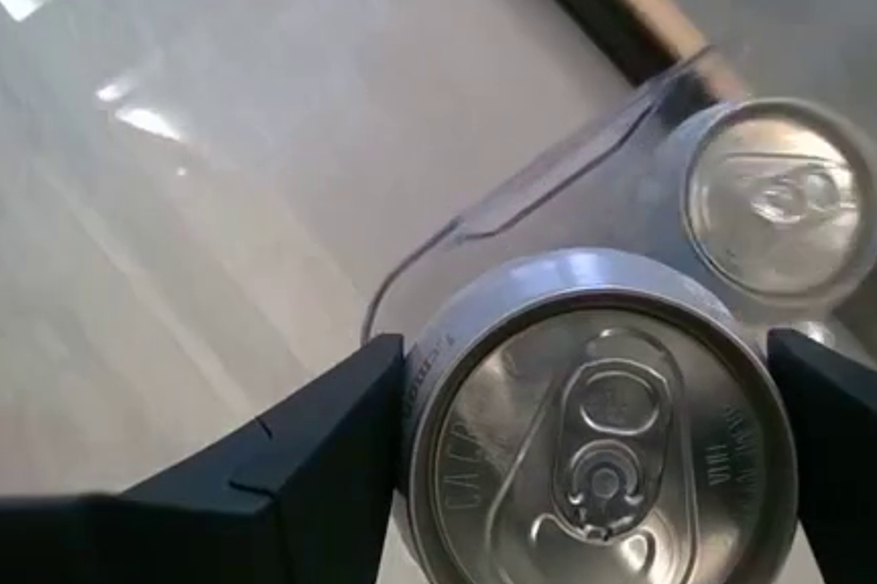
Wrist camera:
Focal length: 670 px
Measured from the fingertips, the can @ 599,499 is 2.5 cm away.
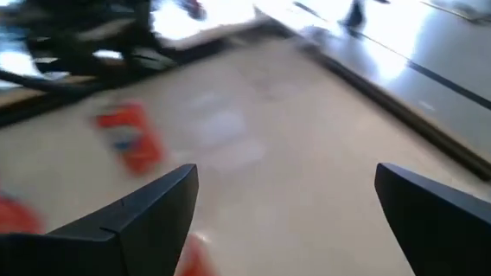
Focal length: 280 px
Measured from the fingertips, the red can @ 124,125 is 31.9 cm away.
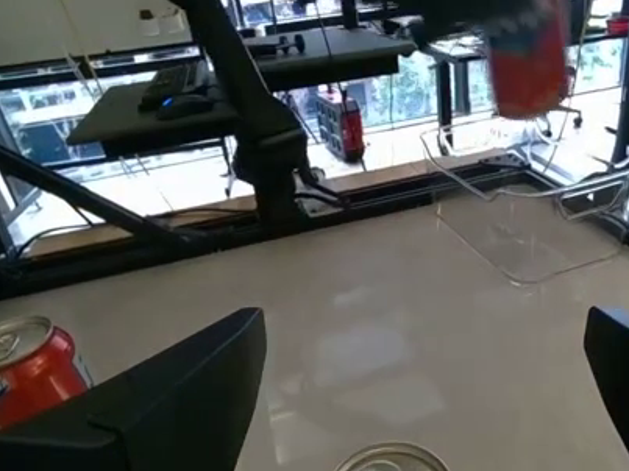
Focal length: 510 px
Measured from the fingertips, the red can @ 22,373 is 30.8 cm away.
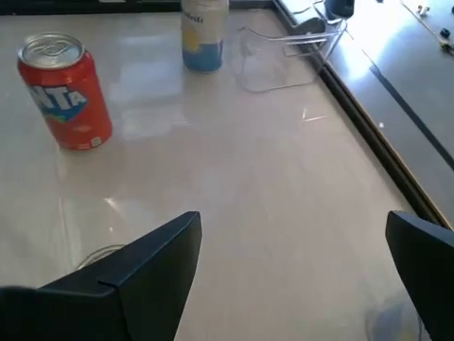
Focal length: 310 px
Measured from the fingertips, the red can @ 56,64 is 29.2 cm away.
